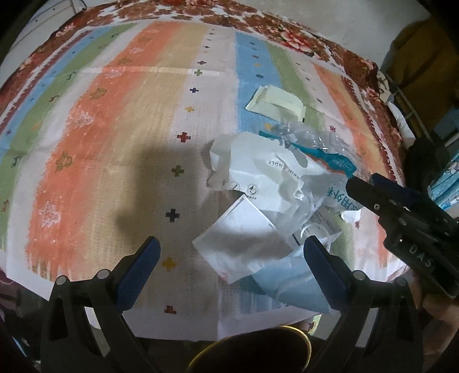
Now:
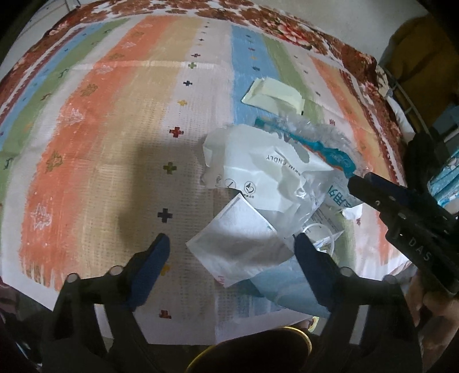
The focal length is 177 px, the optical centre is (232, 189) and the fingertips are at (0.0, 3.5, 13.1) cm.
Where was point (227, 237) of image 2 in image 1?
[231, 235]
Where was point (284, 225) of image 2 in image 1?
[284, 225]
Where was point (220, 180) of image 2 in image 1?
[226, 183]
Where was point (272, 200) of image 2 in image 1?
[273, 202]
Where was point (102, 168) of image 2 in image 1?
[112, 169]
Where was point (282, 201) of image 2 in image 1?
[282, 202]
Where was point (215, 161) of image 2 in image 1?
[221, 165]
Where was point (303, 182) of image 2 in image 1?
[301, 185]
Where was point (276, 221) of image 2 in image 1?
[277, 221]
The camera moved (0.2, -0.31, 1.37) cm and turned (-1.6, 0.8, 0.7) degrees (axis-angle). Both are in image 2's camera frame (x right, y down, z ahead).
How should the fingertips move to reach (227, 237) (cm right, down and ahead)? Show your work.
Same point in image 1: (231, 235)
Lens distortion: small
Corrected for the turn = (231, 235) rotated by (1.6, -0.8, -0.7) degrees = (229, 230)
Parallax in y = 230 - 237 = -7 px, too small to triangulate
Depth by eye: about 13.8 cm
Right of the camera = (x - centre x) * depth / focal length = (227 - 232) * 13.8 / 177 = -0.4 cm
Down from the camera = (y - centre y) * depth / focal length = (237 - 189) * 13.8 / 177 = 3.7 cm
Offset = (right, down, depth) - fingertips = (-0.4, 3.7, 13.8) - (0.0, 3.5, 13.1) = (-0.4, 0.2, 0.7) cm
Between the fingers? maybe
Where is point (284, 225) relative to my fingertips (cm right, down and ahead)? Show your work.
Same point in image 1: (284, 225)
Lens distortion: small
Corrected for the turn = (284, 225) rotated by (1.6, -0.8, -0.7) degrees = (281, 219)
Parallax in y = 219 - 225 = -6 px, too small to triangulate
Depth by eye: about 15.2 cm
Right of the camera: about 4.7 cm
Down from the camera: about 3.2 cm
Offset = (right, down, depth) - fingertips = (4.7, 3.2, 15.2) - (0.0, 3.5, 13.1) = (4.7, -0.3, 2.1) cm
Between the fingers? no
